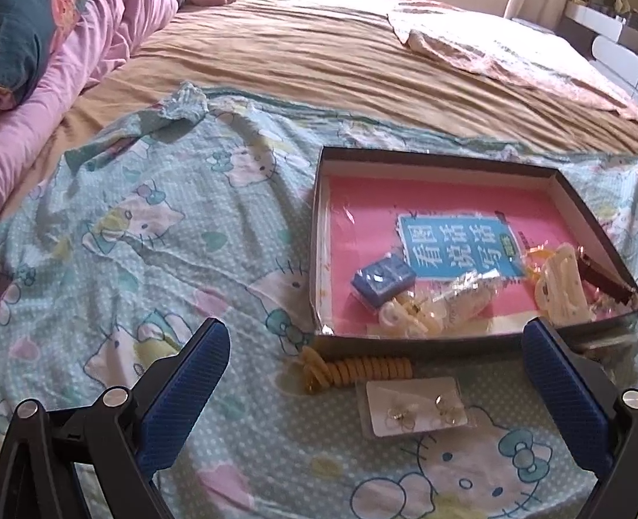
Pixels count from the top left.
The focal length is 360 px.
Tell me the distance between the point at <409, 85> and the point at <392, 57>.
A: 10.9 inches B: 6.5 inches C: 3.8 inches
B
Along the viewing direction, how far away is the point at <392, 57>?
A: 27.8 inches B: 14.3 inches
A
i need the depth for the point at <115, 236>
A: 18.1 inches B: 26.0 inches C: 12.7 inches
C
